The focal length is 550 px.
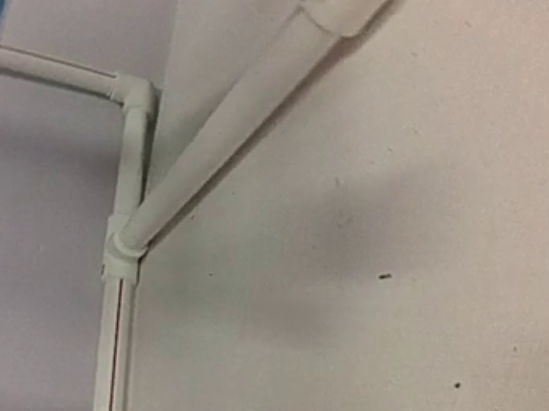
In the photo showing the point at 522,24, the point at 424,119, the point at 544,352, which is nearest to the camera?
the point at 544,352

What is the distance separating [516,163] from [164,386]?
296 mm

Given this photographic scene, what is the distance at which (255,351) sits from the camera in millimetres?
269

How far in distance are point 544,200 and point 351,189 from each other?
97 millimetres

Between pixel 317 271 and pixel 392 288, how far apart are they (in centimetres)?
5.1

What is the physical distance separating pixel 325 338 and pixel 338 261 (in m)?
0.032

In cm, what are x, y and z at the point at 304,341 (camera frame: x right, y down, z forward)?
(1.4, 5.9, 23.4)

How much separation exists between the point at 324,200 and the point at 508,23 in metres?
0.114

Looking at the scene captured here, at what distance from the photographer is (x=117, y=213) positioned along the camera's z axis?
0.504 m

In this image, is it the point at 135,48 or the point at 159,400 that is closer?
the point at 159,400

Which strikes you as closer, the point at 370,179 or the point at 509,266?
the point at 509,266

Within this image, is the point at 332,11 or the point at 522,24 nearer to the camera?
the point at 522,24

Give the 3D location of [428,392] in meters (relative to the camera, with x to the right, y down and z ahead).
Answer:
(0.051, 0.059, 0.165)

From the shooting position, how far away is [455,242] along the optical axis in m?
0.172

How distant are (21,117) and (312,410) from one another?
1.497 ft

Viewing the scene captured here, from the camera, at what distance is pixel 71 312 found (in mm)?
522

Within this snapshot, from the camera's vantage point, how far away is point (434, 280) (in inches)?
6.94

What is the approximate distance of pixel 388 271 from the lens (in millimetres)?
198

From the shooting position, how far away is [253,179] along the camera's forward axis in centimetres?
31.6

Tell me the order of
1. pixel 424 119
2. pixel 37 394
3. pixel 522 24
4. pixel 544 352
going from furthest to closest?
pixel 37 394
pixel 424 119
pixel 522 24
pixel 544 352

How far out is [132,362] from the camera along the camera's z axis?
446 mm

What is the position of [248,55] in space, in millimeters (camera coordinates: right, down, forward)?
(-16, -102, 362)

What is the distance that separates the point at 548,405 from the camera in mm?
127
